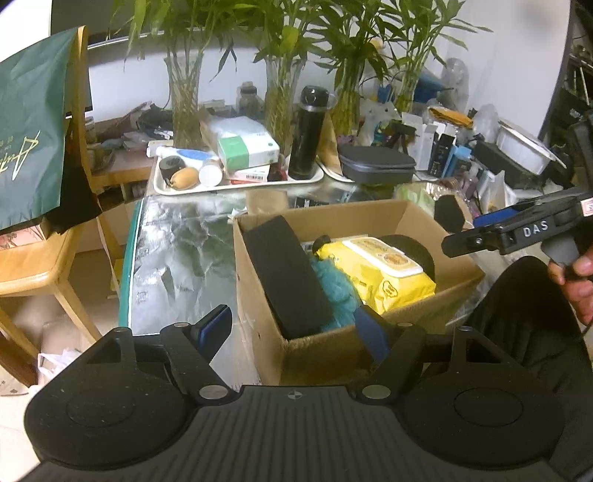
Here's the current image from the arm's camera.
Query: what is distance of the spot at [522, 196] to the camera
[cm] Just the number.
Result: 65.1
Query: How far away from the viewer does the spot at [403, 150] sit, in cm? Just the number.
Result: 80.2
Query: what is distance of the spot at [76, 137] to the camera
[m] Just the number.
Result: 0.535
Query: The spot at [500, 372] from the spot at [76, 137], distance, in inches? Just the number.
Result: 34.9
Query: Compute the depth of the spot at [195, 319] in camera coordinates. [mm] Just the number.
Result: 371
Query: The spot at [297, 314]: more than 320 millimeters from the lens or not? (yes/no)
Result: No.
